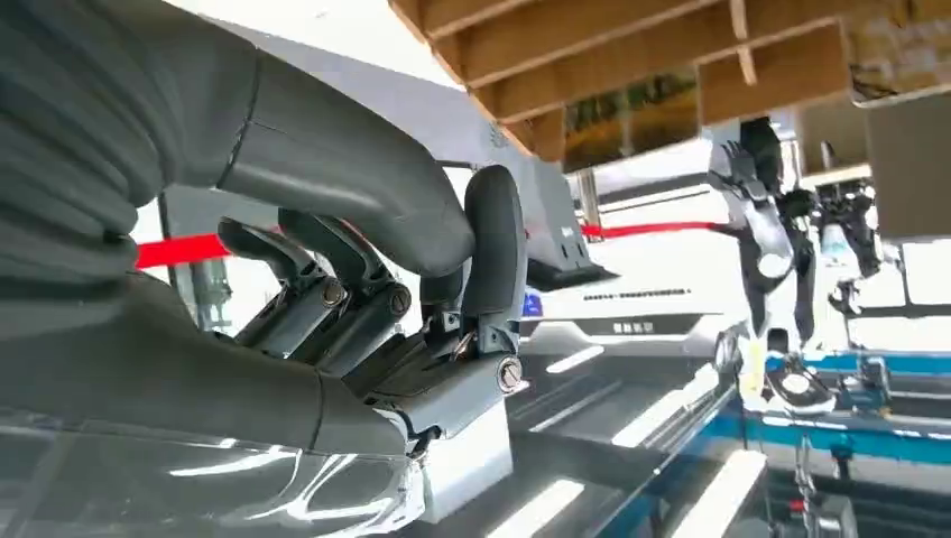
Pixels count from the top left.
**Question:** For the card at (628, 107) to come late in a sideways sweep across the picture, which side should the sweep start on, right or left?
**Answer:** Left.

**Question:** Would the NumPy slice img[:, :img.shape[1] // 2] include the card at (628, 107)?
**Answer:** No.

